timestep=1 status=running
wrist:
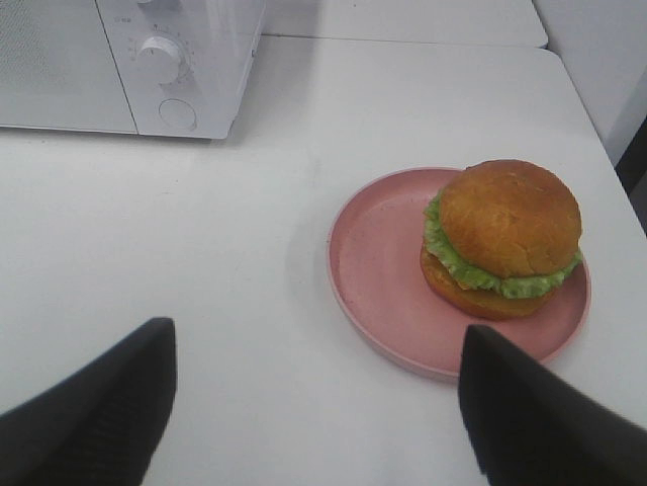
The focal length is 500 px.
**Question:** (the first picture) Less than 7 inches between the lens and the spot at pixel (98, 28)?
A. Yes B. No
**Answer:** B

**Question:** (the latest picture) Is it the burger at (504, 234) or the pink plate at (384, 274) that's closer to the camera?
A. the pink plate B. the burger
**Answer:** B

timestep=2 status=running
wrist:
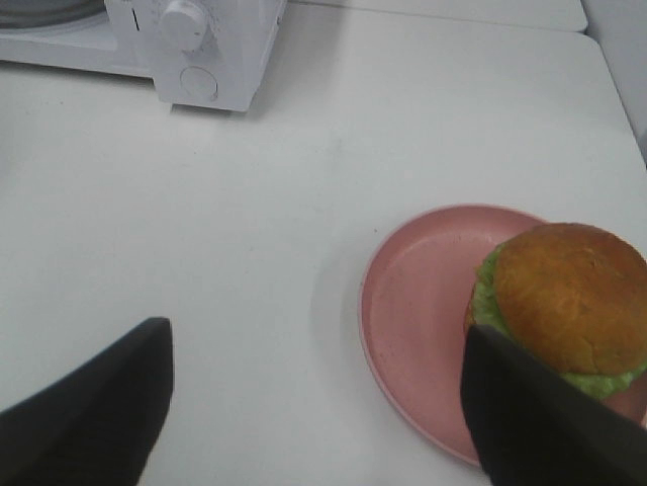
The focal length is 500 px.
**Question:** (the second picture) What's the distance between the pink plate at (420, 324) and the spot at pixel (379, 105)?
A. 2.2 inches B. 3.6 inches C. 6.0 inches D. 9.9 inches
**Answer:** D

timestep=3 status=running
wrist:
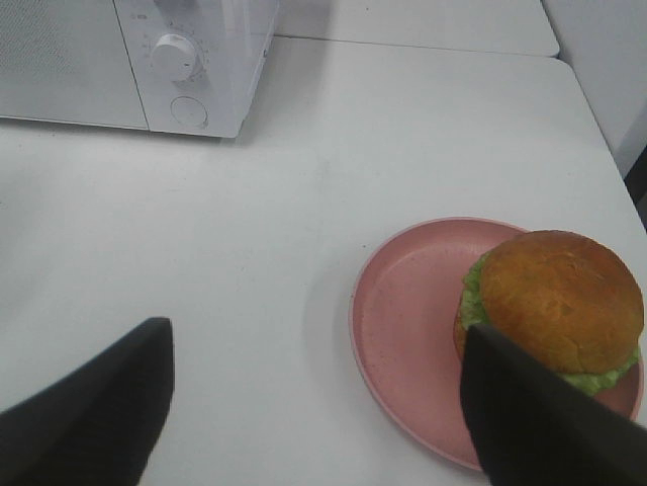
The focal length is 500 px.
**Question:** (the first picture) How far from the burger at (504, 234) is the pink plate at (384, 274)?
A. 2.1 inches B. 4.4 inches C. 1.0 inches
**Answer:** B

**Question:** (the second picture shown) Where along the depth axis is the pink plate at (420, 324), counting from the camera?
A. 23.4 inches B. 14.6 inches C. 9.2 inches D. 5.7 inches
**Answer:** B

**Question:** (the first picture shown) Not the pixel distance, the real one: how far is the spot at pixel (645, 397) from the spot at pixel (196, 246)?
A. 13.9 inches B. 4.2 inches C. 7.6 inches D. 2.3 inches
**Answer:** A

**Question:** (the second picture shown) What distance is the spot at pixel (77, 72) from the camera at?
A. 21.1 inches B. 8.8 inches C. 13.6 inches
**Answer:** A

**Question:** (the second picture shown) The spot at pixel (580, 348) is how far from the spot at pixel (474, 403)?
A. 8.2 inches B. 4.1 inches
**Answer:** A

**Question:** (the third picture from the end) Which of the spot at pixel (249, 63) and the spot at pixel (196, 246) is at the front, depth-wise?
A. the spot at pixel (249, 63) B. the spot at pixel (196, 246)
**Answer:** B

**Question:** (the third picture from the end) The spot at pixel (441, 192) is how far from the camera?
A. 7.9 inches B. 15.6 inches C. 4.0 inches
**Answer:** B

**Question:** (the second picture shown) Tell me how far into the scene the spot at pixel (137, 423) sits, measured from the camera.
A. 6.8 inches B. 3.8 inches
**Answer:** B

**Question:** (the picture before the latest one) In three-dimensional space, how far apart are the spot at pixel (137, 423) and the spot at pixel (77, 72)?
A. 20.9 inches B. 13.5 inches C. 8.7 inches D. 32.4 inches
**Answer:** A

